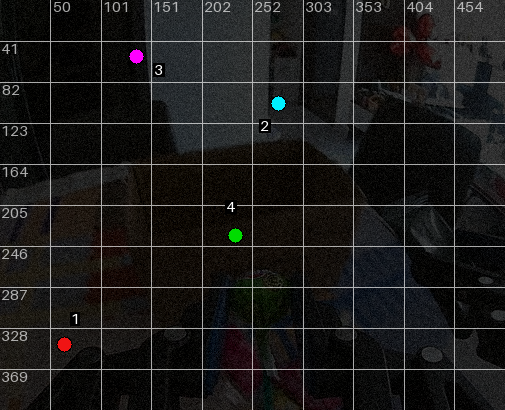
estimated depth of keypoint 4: 24.4 centimeters
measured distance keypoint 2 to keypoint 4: 357.7 centimeters
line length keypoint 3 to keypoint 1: 123.7 centimeters
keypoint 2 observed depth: 354.4 centimeters
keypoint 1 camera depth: 27.2 centimeters
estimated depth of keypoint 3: 111.4 centimeters
